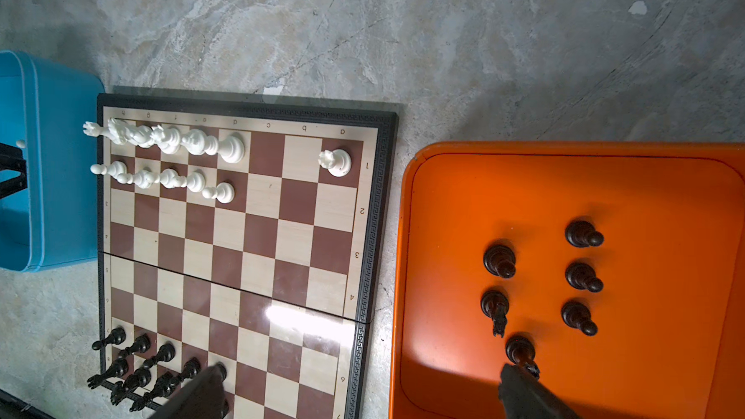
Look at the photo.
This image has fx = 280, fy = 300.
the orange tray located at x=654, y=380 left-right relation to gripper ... right
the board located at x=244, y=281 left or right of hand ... left
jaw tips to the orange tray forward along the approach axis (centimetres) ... 5.0
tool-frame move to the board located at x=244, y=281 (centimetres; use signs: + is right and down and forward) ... (-9.6, 6.3, 13.1)
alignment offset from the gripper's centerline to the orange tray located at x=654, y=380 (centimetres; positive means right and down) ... (18.3, 7.3)
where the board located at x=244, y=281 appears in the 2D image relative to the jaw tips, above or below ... above
